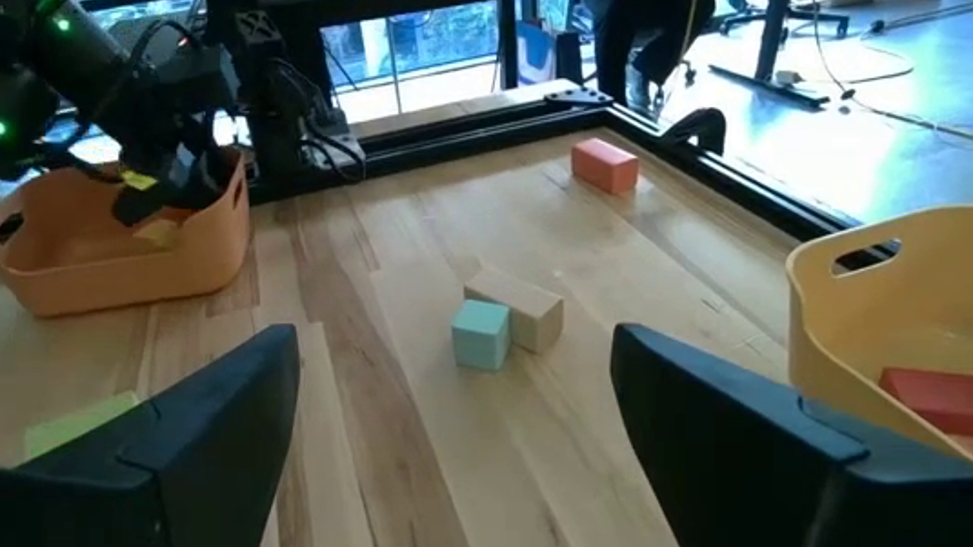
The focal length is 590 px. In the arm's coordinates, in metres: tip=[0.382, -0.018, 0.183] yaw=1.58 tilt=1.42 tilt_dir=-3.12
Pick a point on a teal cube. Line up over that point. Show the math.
Teal cube: pixel (481, 337)
Spot straight below the gripper: below the picture
Error right in the picture ≈ 0.016 m
Error up in the picture ≈ 0.200 m
Picture right, in the arm's axes = (cos(yaw), sin(yaw)) = (cos(1.58), sin(1.58)) = (-0.009, 1.000)
Picture up, in the arm's axes = (-sin(yaw), cos(yaw)) = (-1.000, -0.009)
Move = error right × picture right + error up × picture up = 0.016 × (-0.009, 1.000) + 0.200 × (-1.000, -0.009) = (-0.200, 0.014) m
Goal = tip + move = (0.382, -0.018) + (-0.200, 0.014) = (0.182, -0.004) m
Distance to move = √((-0.200)² + 0.014²) = 0.200 m
Already lined up (within 0.02 m)? 0.200 ≥ 0.02, so no
